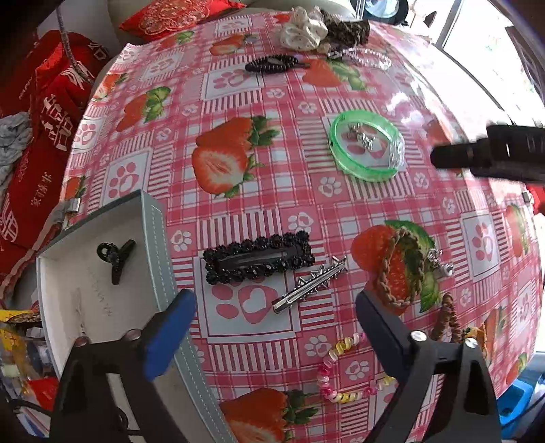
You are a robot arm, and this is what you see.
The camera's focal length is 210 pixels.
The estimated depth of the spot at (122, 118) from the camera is 0.21m.
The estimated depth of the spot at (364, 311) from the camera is 0.09m.
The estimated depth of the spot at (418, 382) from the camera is 0.04m.
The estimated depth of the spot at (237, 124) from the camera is 0.19m.
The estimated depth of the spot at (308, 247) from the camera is 0.15m.
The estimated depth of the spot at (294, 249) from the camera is 0.15m.
